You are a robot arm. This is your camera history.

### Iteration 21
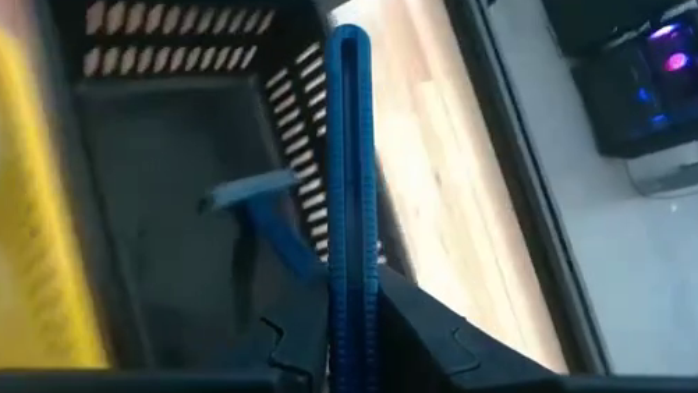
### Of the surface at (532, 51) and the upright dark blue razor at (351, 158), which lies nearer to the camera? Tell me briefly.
Looks like the upright dark blue razor at (351, 158).

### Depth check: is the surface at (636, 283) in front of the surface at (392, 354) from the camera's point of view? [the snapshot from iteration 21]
no


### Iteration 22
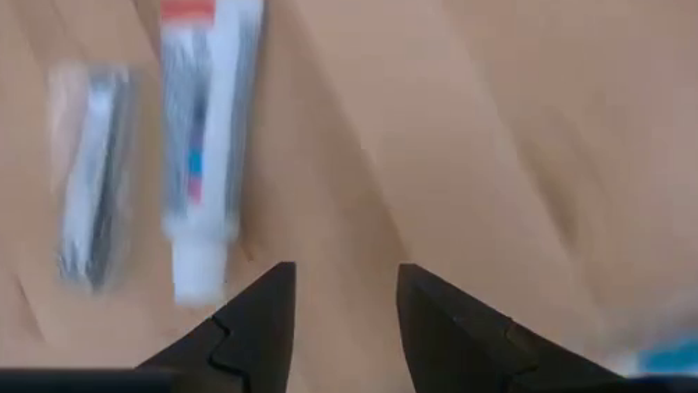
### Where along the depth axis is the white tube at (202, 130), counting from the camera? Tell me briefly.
Maybe 0.5 ft.

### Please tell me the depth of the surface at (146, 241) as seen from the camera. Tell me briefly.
It's 0.5 ft away.

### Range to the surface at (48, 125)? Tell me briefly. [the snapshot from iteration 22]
I'd estimate 0.5 ft.


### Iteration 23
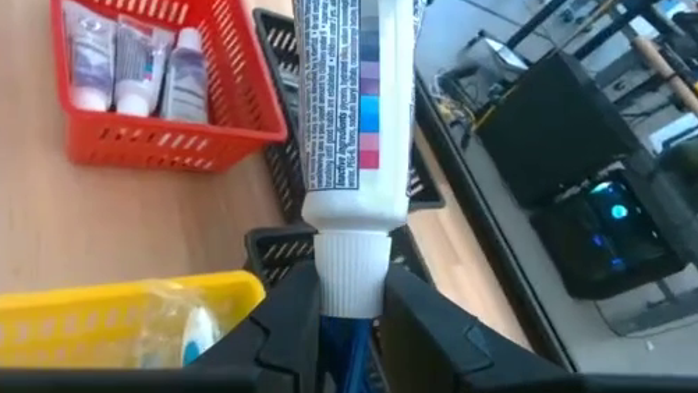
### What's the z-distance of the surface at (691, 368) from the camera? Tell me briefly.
Depth: 9.2 ft.

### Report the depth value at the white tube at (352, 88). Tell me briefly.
It's roughly 0.3 ft from the lens.

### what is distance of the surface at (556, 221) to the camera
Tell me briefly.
Looks like 8.2 ft.

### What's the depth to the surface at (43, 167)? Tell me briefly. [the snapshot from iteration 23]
Looks like 0.7 ft.

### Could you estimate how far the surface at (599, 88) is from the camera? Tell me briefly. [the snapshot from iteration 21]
I'd estimate 7.5 ft.

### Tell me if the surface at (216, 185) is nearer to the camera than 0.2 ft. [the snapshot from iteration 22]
no

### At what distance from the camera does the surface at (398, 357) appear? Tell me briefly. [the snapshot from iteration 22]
0.5 ft from the camera.

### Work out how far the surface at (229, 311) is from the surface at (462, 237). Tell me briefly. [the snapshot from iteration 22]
roughly 0.3 ft

